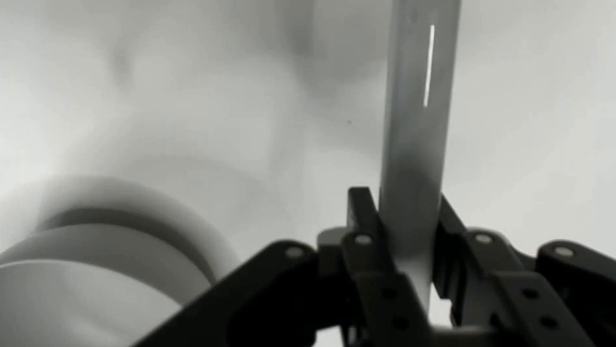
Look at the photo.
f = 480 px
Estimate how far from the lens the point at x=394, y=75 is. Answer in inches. 5.3 in
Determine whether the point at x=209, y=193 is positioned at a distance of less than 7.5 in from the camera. Nope
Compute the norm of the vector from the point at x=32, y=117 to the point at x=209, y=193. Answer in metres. 0.112 m
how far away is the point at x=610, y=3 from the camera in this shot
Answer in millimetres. 234 mm
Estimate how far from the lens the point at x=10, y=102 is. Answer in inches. 10.9 in
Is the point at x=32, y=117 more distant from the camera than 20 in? Nope
